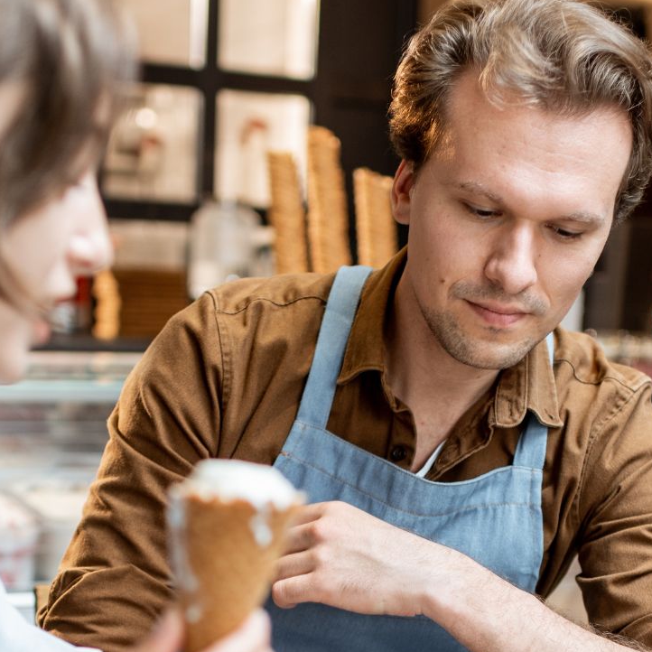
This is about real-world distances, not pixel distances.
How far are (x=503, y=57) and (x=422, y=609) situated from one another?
683 mm

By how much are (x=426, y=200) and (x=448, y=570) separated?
503mm

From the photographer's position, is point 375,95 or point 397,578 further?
point 375,95

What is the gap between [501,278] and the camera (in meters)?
1.52

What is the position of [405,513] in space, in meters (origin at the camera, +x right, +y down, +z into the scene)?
(0.10, 0.24, 1.60)

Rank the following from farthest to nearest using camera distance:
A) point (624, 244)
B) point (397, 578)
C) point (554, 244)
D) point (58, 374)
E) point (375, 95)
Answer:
1. point (375, 95)
2. point (624, 244)
3. point (58, 374)
4. point (554, 244)
5. point (397, 578)

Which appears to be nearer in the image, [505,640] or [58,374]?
[505,640]

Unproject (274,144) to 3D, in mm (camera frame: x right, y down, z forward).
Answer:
(-230, -821, 5702)

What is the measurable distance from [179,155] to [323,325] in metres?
4.04

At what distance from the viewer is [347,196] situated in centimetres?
567

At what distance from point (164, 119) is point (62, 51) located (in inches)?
192

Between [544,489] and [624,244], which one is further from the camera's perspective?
[624,244]

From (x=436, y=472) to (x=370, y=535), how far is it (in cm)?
33

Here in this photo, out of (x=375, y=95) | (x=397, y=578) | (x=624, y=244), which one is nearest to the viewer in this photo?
(x=397, y=578)

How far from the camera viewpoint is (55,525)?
2.36 m

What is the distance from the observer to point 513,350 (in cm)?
155

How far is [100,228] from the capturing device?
2.69 feet

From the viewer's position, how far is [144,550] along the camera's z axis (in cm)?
148

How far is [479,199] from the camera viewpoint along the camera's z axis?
1534 millimetres

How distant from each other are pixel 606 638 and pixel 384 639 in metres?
0.31

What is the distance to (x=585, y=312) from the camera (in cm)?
426

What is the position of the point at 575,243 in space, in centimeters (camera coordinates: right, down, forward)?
(31, -10, 156)

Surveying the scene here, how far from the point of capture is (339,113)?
225 inches
